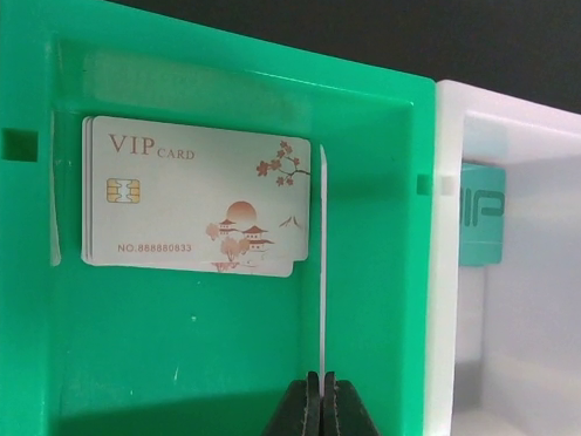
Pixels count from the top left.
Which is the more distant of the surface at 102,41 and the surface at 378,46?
surface at 378,46
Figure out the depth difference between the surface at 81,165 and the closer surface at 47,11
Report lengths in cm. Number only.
7.1
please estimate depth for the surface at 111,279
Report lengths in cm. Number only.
18.0
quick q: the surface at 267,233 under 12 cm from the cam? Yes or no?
no
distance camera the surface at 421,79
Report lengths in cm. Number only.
14.8
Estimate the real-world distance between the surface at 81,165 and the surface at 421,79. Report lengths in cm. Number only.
12.4
